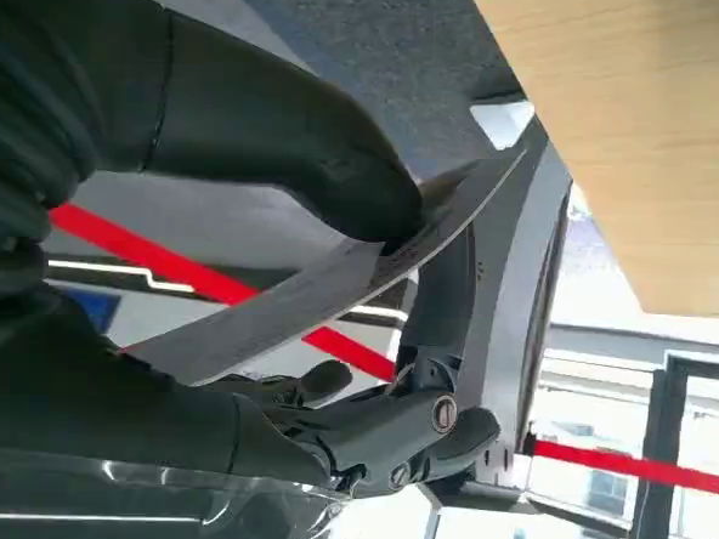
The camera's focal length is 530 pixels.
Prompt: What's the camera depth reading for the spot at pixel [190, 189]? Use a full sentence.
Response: The z-distance from the camera to the spot at pixel [190, 189] is 280.8cm.

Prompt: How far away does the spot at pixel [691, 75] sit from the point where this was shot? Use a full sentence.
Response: The spot at pixel [691, 75] has a depth from the camera of 22.4cm.

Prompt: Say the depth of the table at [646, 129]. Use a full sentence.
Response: Seen from the camera, the table at [646, 129] lies at a depth of 26.3cm.

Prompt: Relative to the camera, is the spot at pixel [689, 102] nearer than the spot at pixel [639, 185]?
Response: yes

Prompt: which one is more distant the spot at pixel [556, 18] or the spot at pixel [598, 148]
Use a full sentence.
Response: Of the pair the spot at pixel [556, 18] and the spot at pixel [598, 148], the one farther out is the spot at pixel [598, 148].

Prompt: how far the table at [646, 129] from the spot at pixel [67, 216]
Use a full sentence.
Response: The Euclidean distance from the table at [646, 129] to the spot at pixel [67, 216] measures 59.8cm.

